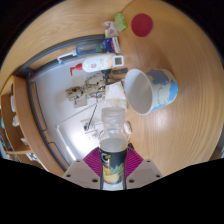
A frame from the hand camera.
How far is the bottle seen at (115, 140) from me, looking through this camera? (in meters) 0.107m
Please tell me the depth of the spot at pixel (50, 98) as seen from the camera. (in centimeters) 47.2cm
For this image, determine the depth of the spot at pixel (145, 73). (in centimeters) 11.2cm
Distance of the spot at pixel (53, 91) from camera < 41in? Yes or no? yes
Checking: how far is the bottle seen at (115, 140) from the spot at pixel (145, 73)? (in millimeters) 102mm
